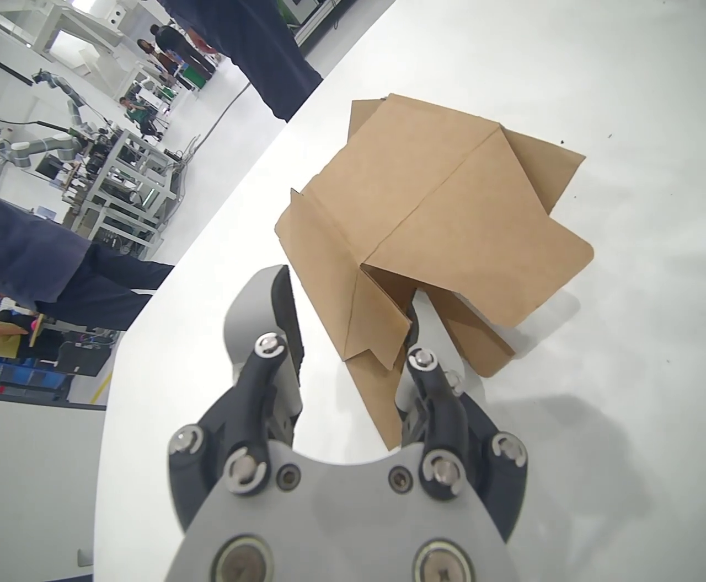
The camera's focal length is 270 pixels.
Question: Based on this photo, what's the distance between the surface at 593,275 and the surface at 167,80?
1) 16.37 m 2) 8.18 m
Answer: 2) 8.18 m

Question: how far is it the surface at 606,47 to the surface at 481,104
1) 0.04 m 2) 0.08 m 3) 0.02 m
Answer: 2) 0.08 m

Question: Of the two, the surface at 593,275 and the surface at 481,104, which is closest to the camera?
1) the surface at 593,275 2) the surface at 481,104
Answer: 1) the surface at 593,275

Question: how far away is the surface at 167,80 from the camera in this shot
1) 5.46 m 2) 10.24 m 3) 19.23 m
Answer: 1) 5.46 m

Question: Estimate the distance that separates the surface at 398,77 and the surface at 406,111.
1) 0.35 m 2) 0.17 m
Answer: 2) 0.17 m

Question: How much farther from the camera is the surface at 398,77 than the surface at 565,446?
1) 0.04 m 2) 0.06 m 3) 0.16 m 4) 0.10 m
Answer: 3) 0.16 m

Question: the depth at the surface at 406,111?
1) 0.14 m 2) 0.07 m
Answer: 1) 0.14 m

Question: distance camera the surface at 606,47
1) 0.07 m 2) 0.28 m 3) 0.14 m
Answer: 3) 0.14 m

